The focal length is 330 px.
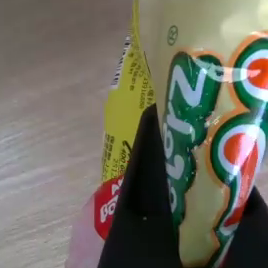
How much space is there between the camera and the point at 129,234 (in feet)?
0.244

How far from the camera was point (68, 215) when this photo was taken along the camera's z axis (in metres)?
0.210

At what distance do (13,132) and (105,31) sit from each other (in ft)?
0.285

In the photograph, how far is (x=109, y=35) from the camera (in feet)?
0.686

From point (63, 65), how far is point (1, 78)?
0.041 meters

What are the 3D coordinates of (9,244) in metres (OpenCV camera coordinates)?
(-0.079, 0.070, 0.210)

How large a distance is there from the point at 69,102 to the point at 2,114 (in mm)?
44

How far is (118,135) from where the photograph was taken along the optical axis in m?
0.132

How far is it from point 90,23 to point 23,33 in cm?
4.4

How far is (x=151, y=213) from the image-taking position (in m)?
0.080

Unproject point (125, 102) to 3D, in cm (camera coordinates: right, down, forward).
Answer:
(-0.3, -1.2, 12.9)

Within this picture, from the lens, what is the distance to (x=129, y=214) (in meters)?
0.079

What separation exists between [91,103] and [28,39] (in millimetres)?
58

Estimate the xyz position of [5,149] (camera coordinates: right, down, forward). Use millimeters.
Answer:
(-81, 10, 211)

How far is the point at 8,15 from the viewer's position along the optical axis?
214mm

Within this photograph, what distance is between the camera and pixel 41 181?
20.8 centimetres

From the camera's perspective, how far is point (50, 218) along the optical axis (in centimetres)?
20.7

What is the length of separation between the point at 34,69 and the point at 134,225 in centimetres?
16.2
